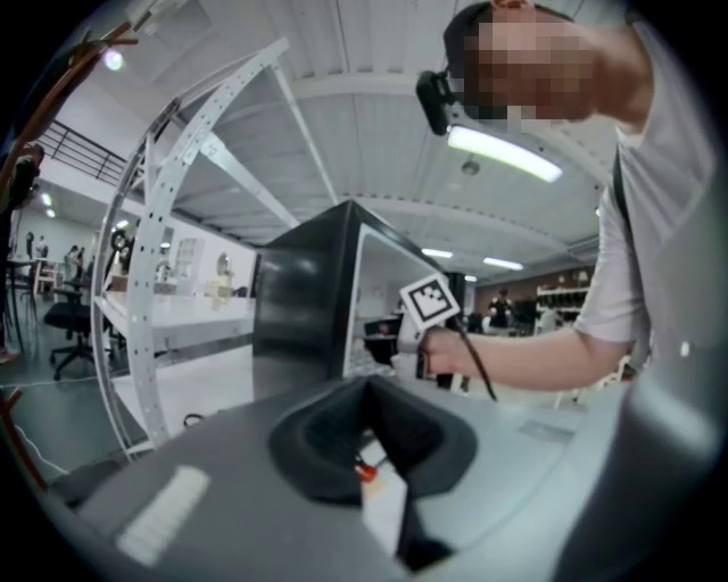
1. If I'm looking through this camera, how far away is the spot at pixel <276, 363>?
Roughly 10.2 inches from the viewpoint.
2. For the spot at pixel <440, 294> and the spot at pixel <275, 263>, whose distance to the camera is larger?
The spot at pixel <275, 263> is more distant.
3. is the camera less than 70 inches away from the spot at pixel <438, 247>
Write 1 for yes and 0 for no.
0
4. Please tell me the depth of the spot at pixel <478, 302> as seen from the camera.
Estimated at 193.8 inches.
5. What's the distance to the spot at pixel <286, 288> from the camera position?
That's 10.3 inches.
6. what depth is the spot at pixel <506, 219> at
Roughly 97.9 inches from the viewpoint.
